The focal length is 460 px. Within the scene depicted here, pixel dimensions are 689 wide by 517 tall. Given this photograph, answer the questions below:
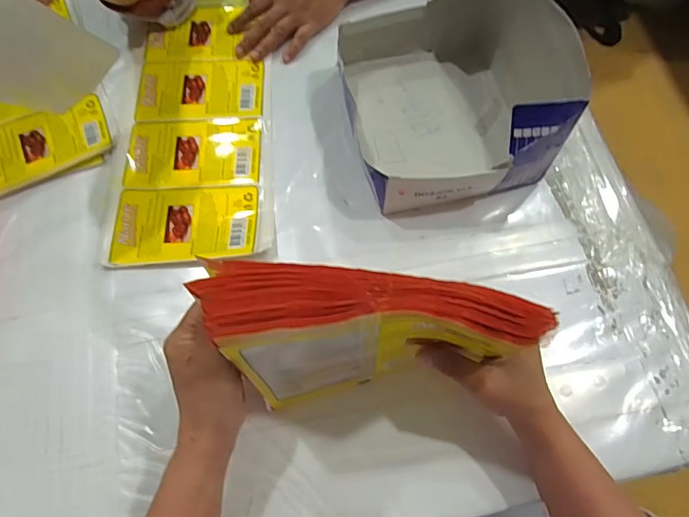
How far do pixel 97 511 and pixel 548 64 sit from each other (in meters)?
0.559

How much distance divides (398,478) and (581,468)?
135 millimetres

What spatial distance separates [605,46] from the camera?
1.472 m

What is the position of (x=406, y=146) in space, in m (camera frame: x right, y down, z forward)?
(0.066, -0.117, 0.490)

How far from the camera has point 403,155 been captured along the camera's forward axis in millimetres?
486

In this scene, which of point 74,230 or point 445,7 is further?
point 445,7

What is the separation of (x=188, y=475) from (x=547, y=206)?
402 mm

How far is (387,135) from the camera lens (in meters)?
0.495

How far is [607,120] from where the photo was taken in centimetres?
153.0

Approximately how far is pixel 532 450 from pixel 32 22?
0.476m

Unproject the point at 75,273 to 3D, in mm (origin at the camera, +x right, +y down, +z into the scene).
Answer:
(-258, 16, 442)

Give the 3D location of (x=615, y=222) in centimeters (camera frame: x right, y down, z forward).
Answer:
(27.2, -3.4, 45.4)

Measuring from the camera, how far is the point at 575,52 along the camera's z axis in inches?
16.07

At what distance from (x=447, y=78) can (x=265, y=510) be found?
47.3 cm

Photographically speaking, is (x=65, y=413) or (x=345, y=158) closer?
(x=65, y=413)

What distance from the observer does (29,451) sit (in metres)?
0.367

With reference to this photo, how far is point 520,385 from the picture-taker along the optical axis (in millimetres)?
312

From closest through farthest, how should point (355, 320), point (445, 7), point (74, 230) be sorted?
point (355, 320) < point (74, 230) < point (445, 7)

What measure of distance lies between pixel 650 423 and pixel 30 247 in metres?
0.598

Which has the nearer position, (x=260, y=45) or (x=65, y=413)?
(x=65, y=413)

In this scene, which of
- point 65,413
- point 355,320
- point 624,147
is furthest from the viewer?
point 624,147

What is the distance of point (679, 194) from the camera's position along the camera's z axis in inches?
53.80

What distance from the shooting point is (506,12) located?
486 millimetres
